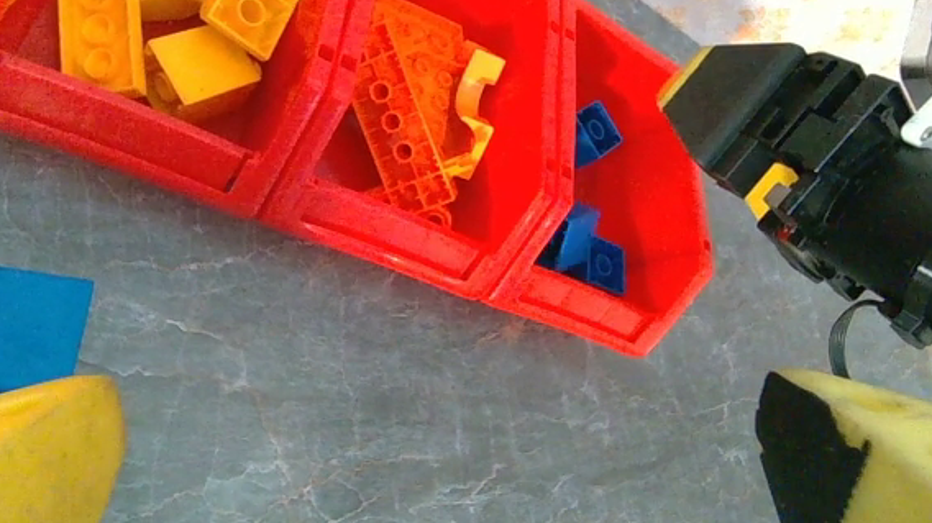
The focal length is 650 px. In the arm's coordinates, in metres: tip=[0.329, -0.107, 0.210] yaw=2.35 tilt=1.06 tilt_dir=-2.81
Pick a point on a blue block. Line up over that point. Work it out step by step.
Blue block: at (30, 322)
Going straight down, the gripper lands at: (121, 453)
Error right in the image ≈ -0.042 m
Error up in the image ≈ 0.037 m
Image right, in the arm's axes = (cos(yaw), sin(yaw)) = (cos(2.35), sin(2.35)) = (-0.703, 0.711)
Image up, in the arm's axes = (-sin(yaw), cos(yaw)) = (-0.711, -0.703)
Move = error right × image right + error up × image up = -0.042 × (-0.703, 0.711) + 0.037 × (-0.711, -0.703) = (0.003, -0.056) m
Goal = tip + move = (0.329, -0.107) + (0.003, -0.056) = (0.332, -0.163) m
Length of the move = √(0.003² + (-0.056)²) = 0.056 m
Lined up before moving (within 0.02 m)? 0.056 ≥ 0.02, so no
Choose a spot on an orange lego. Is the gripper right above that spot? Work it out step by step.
Orange lego: at (99, 5)
Going straight down, the gripper lands at: (121, 453)
Error right in the image ≈ -0.047 m
Error up in the image ≈ 0.172 m
Image right, in the arm's axes = (cos(yaw), sin(yaw)) = (cos(2.35), sin(2.35)) = (-0.703, 0.711)
Image up, in the arm's axes = (-sin(yaw), cos(yaw)) = (-0.711, -0.703)
Move = error right × image right + error up × image up = -0.047 × (-0.703, 0.711) + 0.172 × (-0.711, -0.703) = (-0.089, -0.154) m
Goal = tip + move = (0.329, -0.107) + (-0.089, -0.154) = (0.240, -0.261) m
Length of the move = √((-0.089)² + (-0.154)²) = 0.178 m
Lined up (within 0.02 m)? 0.178 ≥ 0.02, so no
